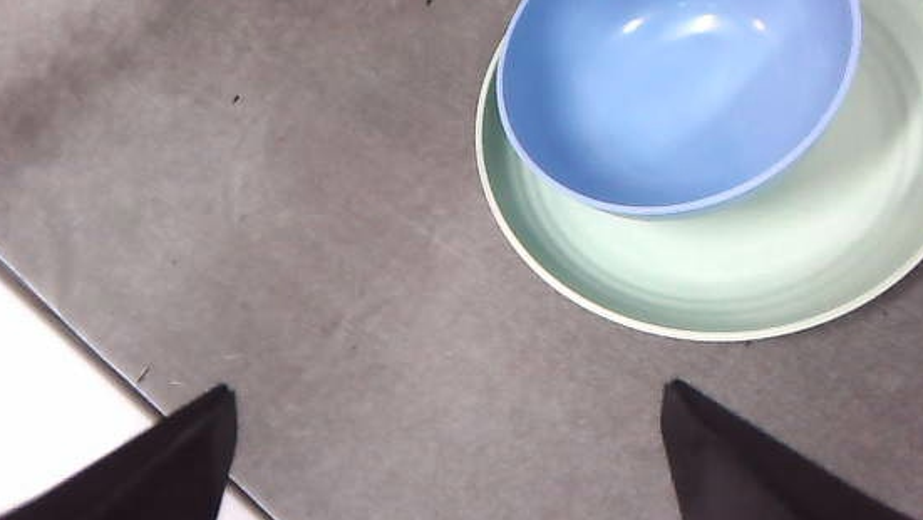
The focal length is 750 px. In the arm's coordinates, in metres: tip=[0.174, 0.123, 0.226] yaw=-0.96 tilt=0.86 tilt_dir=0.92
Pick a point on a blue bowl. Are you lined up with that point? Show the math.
Blue bowl: at (664, 89)
Spot straight below the gripper: (616, 508)
Offset right in the image ≈ 0.037 m
Offset up in the image ≈ 0.179 m
Image right, in the arm's axes = (cos(yaw), sin(yaw)) = (cos(-0.96), sin(-0.96)) = (0.574, -0.819)
Image up, in the arm's axes = (-sin(yaw), cos(yaw)) = (0.819, 0.574)
Move = offset right × image right + offset up × image up = 0.037 × (0.574, -0.819) + 0.179 × (0.819, 0.574) = (0.168, 0.072) m
Goal = tip + move = (0.174, 0.123) + (0.168, 0.072) = (0.342, 0.195) m
Length of the move = √(0.168² + 0.072²) = 0.183 m
Lined up (within 0.02 m)? 0.183 ≥ 0.02, so no
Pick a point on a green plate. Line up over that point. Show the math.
Green plate: at (794, 254)
Spot straight below the gripper: (616, 508)
Offset right in the image ≈ 0.080 m
Offset up in the image ≈ 0.095 m
Image right, in the arm's axes = (cos(yaw), sin(yaw)) = (cos(-0.96), sin(-0.96)) = (0.574, -0.819)
Image up, in the arm's axes = (-sin(yaw), cos(yaw)) = (0.819, 0.574)
Move = offset right × image right + offset up × image up = 0.080 × (0.574, -0.819) + 0.095 × (0.819, 0.574) = (0.124, -0.011) m
Goal = tip + move = (0.174, 0.123) + (0.124, -0.011) = (0.298, 0.112) m
Length of the move = √(0.124² + (-0.011)²) = 0.124 m
Already lined up (within 0.02 m)? 0.124 ≥ 0.02, so no
